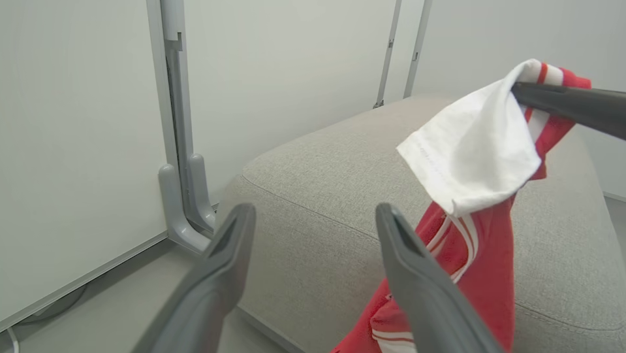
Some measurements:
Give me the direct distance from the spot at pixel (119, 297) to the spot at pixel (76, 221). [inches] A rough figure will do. Roughly 8 in in a straight line.
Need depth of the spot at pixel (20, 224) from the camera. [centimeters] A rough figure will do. That's 50 cm.
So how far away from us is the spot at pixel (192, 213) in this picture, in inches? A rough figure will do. 32 in from the camera.
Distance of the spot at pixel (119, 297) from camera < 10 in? no
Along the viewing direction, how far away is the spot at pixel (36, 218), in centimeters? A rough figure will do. The camera is 52 cm from the spot at pixel (36, 218).
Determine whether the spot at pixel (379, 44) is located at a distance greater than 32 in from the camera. yes
